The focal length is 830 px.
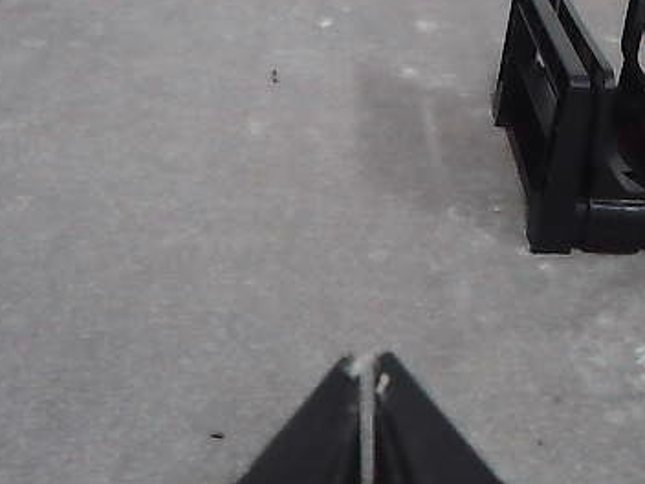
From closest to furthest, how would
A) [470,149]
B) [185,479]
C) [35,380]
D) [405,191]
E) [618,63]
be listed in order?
[185,479], [35,380], [405,191], [470,149], [618,63]

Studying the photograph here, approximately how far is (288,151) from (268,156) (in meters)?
0.010

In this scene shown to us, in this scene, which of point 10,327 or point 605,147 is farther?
point 605,147

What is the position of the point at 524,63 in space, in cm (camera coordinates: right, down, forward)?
(9.5, -8.4, 38.3)

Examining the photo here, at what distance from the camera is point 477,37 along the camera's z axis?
1.693 ft

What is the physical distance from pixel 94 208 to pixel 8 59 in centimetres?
15.9

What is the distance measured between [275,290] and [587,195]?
0.432 feet

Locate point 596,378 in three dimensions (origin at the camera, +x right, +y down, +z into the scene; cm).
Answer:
(9.4, 4.7, 28.5)

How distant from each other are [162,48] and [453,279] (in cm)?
25.0

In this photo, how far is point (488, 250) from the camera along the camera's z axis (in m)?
0.340

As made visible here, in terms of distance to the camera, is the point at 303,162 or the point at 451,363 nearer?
the point at 451,363

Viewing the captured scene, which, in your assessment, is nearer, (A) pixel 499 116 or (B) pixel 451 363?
(B) pixel 451 363

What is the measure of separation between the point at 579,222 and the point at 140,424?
0.185 meters

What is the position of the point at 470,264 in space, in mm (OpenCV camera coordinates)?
(59, 9, 332)

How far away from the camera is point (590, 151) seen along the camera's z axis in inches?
12.43

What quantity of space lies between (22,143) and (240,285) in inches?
5.78

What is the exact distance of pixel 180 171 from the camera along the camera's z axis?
0.381 meters

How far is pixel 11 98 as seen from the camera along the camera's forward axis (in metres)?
0.430

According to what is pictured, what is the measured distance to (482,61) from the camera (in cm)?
48.8

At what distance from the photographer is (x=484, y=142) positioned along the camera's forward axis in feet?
1.349

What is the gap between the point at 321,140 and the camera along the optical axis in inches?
16.06

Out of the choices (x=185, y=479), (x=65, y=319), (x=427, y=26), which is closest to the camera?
(x=185, y=479)

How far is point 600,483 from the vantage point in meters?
0.251
